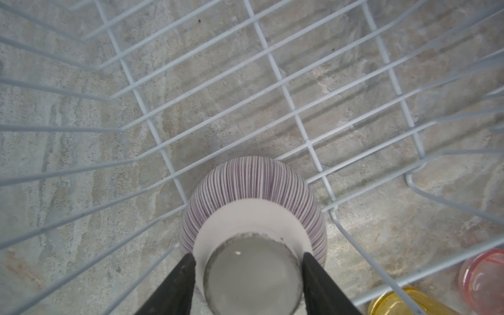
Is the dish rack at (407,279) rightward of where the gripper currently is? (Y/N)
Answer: Y
